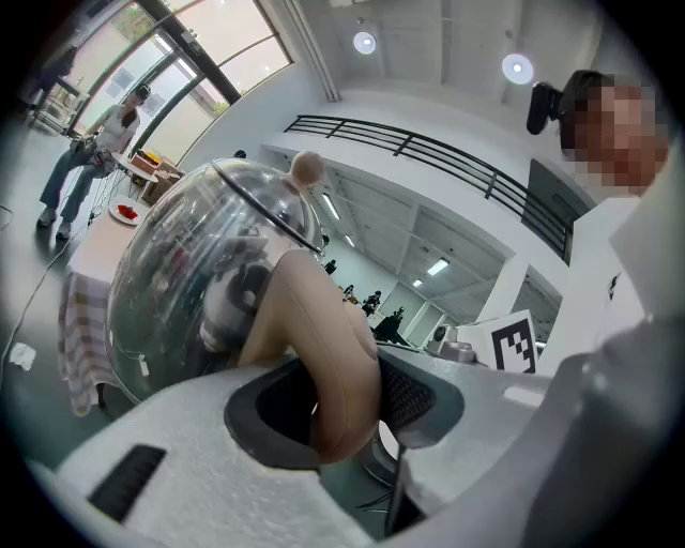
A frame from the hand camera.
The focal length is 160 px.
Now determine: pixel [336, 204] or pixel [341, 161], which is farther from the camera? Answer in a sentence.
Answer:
My answer is pixel [336, 204].
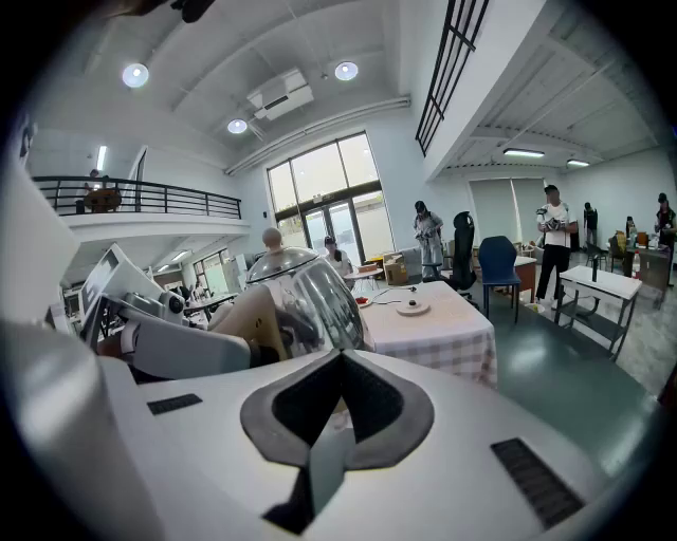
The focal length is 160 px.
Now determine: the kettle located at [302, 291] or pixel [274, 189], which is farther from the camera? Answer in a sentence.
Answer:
My answer is pixel [274, 189].
